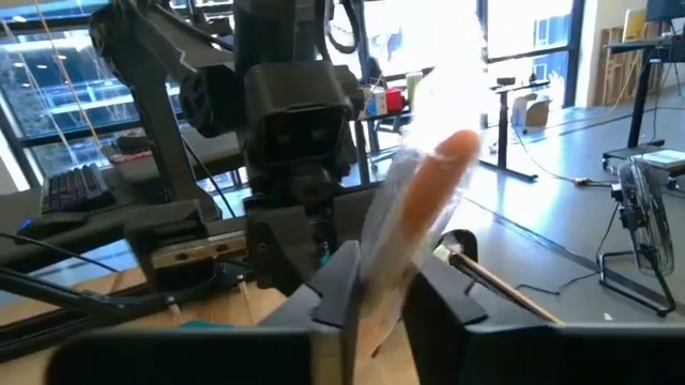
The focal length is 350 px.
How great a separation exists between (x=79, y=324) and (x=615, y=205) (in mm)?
2892

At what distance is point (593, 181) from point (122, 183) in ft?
10.195

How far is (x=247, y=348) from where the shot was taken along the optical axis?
3.5 centimetres

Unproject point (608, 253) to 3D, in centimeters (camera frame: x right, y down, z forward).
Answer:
(137.2, 32.5, 182.7)

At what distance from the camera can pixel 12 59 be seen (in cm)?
264.7

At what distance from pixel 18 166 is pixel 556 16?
5.823 meters

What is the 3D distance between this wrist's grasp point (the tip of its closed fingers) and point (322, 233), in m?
0.091

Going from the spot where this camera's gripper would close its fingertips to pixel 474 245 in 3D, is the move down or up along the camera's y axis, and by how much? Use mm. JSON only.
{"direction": "down", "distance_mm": 70}

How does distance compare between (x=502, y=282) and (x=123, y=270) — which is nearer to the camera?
(x=502, y=282)

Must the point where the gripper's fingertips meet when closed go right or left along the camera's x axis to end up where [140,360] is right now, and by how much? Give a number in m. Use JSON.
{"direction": "left", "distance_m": 0.032}

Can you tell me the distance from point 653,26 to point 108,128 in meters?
4.280

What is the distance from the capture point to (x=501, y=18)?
13.298 ft

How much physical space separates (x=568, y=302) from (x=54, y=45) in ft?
12.611

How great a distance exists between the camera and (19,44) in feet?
8.650

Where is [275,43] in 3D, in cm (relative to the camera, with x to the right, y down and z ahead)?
(-4.5, -9.0, 20.9)

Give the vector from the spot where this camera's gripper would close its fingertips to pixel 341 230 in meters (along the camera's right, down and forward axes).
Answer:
(-0.015, 0.002, 0.077)

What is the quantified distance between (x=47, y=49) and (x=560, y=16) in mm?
5401

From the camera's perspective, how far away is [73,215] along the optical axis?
76.4 cm

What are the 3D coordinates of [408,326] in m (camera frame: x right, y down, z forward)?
(0.015, 0.035, 0.090)

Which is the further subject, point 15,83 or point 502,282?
point 15,83

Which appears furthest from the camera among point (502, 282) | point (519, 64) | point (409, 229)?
point (519, 64)

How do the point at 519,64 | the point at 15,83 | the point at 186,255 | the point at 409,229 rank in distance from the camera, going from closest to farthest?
the point at 409,229
the point at 186,255
the point at 15,83
the point at 519,64

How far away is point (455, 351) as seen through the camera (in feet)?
0.203

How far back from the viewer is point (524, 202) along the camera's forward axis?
8.525 ft

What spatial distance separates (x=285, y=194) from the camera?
195 millimetres

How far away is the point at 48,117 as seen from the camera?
283.1 cm
